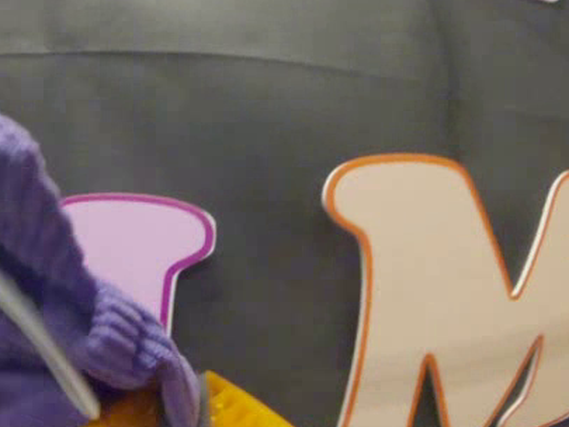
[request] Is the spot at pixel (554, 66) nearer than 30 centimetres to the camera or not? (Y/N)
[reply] N.
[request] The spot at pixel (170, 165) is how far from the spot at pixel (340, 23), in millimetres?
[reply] Around 208 millimetres.
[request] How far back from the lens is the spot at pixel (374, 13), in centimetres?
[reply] Around 37 centimetres.
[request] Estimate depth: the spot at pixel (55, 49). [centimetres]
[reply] Around 31 centimetres.
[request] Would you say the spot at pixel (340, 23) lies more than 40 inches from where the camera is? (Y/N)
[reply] N.
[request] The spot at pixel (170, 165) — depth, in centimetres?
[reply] Around 30 centimetres.
